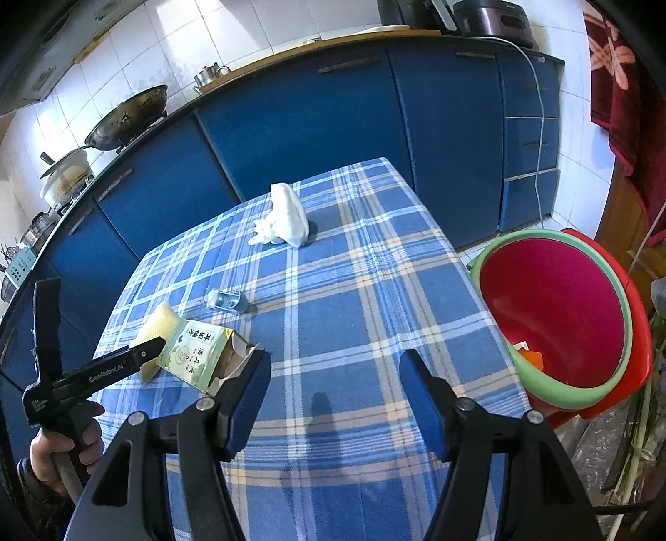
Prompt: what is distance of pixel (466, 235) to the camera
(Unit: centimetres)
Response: around 85.3 cm

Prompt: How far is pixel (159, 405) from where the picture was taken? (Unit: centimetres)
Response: around 18.8 cm

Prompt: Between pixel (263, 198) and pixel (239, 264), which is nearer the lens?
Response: pixel (239, 264)

